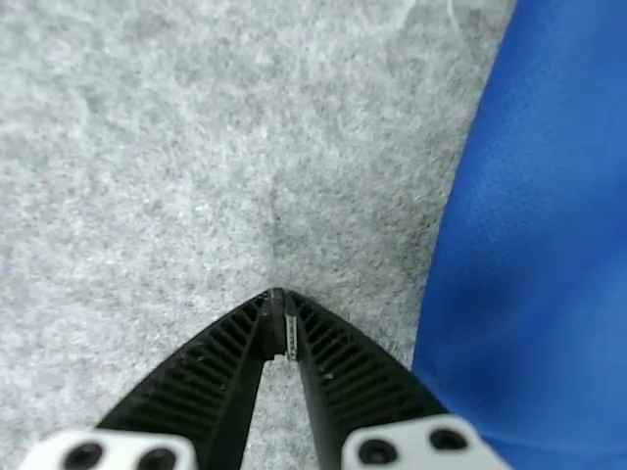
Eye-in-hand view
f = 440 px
### Depth of pixel (321, 89) from the viewer?
Somewhere near 0.115 meters.

### Looking at this photo, what's the depth of pixel (380, 227)?
It's roughly 0.127 meters from the lens.

### Pixel (383, 306) from pixel (380, 227), distance?
They're about 0.025 meters apart.

### Check whether the distance from the camera to pixel (383, 306) is below 0.31 meters. Return a boolean.
true

### What's the range from the camera to pixel (187, 312)?
About 0.133 meters.

### For this image, determine the depth of pixel (241, 236).
It's 0.127 meters away.

